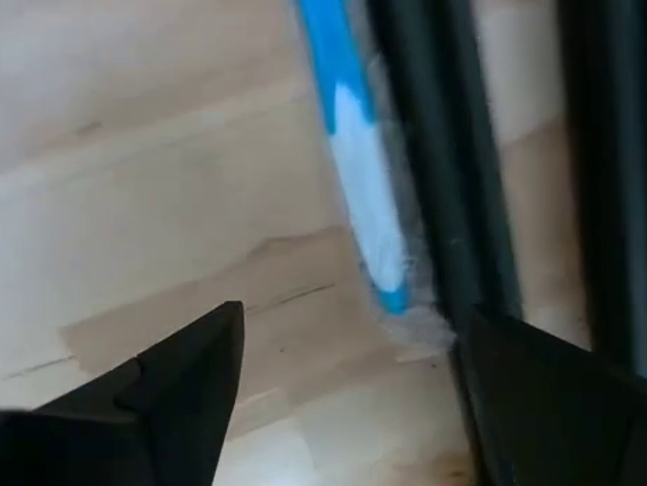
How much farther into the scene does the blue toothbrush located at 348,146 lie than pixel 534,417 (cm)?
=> Roughly 3.5 cm
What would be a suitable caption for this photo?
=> Slender blue and white item beside black bars
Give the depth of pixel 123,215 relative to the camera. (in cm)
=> Roughly 11.4 cm
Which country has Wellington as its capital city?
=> Wellington is the capital city of New Zealand.
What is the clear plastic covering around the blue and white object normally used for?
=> It is normally used to keep an item clean and protected before use.
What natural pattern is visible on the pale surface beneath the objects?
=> Wood grain
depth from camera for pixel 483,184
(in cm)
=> Roughly 11.1 cm
